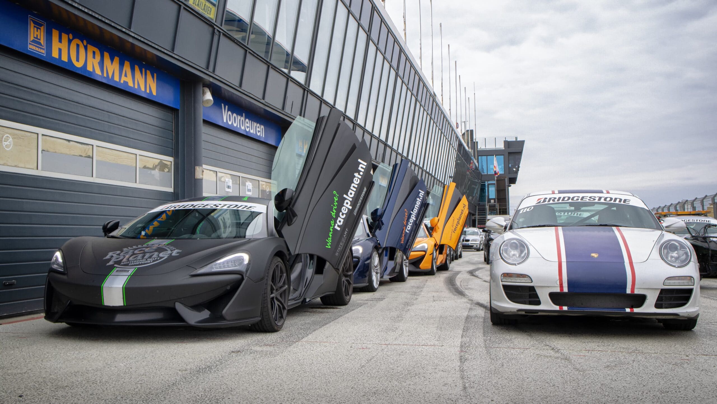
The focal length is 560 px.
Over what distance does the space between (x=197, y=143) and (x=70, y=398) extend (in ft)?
25.9

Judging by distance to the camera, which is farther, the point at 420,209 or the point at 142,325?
the point at 420,209

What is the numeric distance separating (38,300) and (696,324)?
759 cm

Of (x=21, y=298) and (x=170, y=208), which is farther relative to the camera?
(x=21, y=298)

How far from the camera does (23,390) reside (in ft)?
10.2

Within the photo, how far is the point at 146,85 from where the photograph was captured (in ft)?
31.2

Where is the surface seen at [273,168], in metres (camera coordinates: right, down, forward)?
(-0.90, -0.35, 5.93)

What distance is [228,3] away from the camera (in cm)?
1116

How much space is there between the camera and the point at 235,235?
527 cm

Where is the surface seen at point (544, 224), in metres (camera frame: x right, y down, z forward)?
(1.95, 0.24, 5.89)

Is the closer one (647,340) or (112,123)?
(647,340)

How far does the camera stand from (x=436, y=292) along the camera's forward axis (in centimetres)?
921

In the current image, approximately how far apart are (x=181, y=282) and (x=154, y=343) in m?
0.60

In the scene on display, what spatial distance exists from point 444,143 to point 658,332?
3769cm

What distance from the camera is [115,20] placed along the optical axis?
8164mm

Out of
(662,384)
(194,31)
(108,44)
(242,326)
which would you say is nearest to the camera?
(662,384)

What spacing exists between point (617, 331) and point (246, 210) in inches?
148

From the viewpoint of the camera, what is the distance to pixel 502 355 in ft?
13.8

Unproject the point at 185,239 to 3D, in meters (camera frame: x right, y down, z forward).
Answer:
(-1.58, 0.34, 5.11)

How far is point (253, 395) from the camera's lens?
3.10 meters

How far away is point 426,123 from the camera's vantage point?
111 ft

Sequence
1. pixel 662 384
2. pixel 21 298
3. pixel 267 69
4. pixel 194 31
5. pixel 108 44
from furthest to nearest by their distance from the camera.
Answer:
1. pixel 267 69
2. pixel 194 31
3. pixel 108 44
4. pixel 21 298
5. pixel 662 384

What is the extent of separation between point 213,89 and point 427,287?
5.74m
